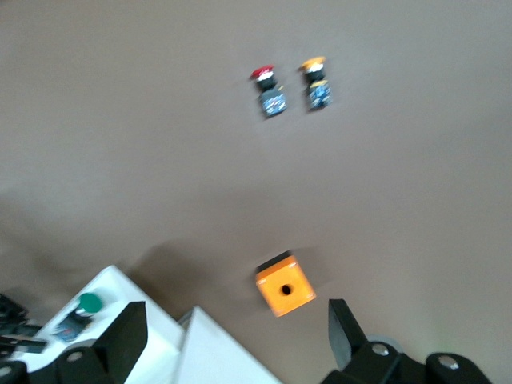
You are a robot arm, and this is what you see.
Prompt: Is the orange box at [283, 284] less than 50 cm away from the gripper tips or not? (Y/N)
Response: Y

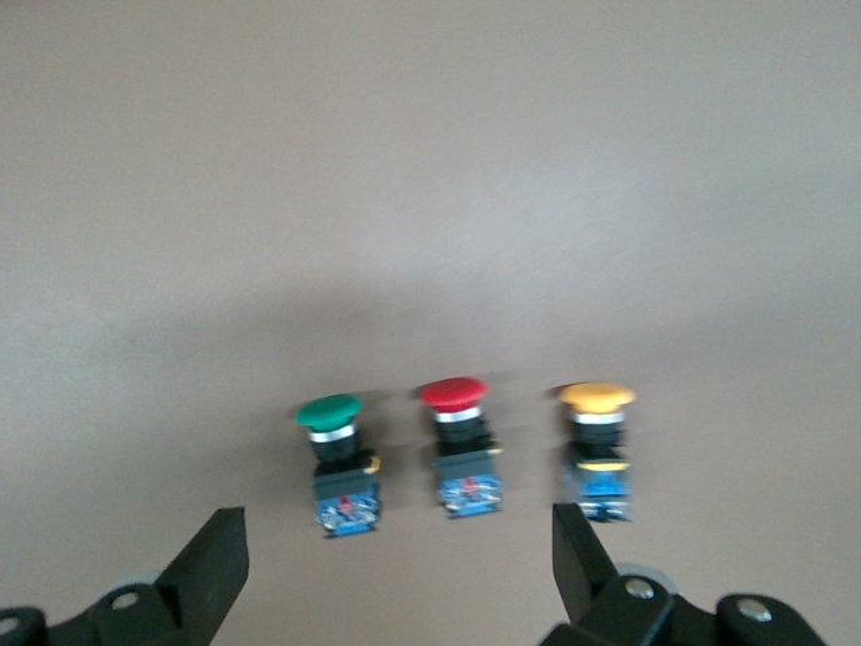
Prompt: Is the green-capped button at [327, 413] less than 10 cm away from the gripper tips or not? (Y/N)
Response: N

